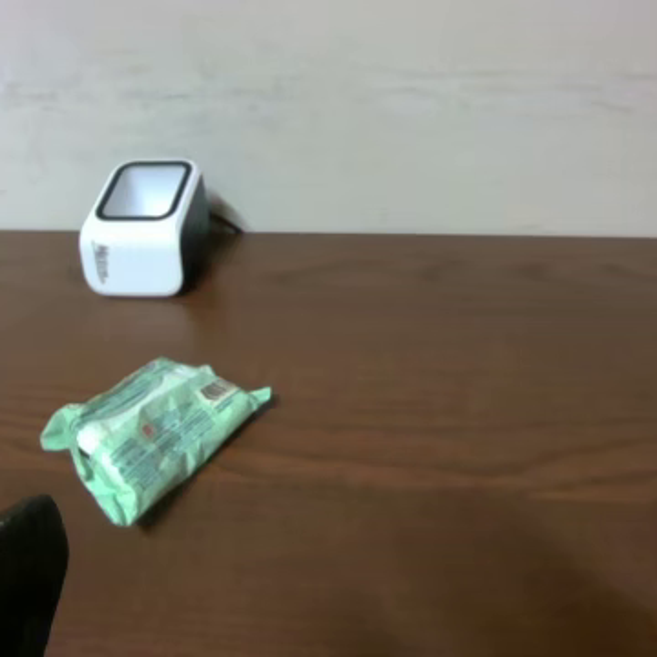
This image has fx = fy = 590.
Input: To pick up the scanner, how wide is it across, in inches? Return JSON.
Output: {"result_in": 4.3}
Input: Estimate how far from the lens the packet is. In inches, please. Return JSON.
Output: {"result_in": 12.2}
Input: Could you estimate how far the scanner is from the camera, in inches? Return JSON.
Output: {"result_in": 18.8}
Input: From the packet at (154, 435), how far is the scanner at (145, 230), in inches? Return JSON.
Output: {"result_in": 8.8}
